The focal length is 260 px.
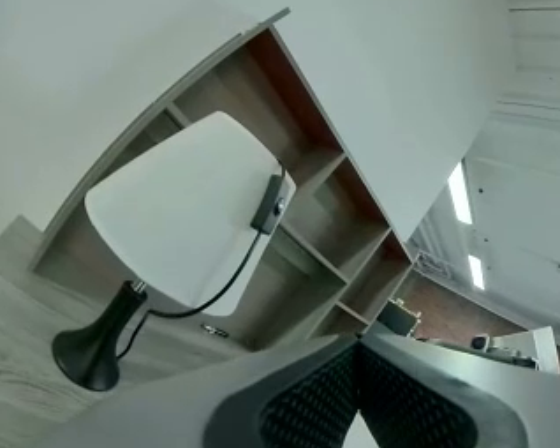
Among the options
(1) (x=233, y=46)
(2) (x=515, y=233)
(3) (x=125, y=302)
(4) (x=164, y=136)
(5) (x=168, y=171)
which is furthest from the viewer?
(2) (x=515, y=233)

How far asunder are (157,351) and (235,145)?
41.2 cm

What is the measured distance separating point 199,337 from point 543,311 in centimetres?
547.3

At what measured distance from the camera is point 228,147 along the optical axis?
27.2cm

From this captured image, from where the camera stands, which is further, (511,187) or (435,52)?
(511,187)

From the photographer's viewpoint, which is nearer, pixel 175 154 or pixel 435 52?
pixel 175 154

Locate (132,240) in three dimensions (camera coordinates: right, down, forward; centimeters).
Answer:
(-13.0, 1.5, 23.5)

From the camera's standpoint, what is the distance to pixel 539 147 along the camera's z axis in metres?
1.456

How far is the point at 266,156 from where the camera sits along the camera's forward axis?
275 millimetres

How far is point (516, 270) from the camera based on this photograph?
2949mm

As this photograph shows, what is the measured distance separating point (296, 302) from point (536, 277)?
4088 millimetres

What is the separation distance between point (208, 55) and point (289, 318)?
0.706 m

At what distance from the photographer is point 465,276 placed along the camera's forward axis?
13.609 ft

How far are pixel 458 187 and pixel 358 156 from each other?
6.282 feet

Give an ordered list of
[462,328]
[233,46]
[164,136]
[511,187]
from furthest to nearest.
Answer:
[462,328] → [511,187] → [164,136] → [233,46]

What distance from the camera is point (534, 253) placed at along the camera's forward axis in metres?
2.381

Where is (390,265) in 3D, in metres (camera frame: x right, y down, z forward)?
(0.410, 0.164, 0.944)

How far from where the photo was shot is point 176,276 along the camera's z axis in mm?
243

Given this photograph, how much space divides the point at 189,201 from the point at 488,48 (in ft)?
5.387

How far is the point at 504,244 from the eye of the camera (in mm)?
2762

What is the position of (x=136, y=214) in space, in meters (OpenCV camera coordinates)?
(-0.131, -0.008, 0.242)

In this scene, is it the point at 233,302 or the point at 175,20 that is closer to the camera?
the point at 233,302

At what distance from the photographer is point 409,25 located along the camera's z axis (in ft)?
2.285
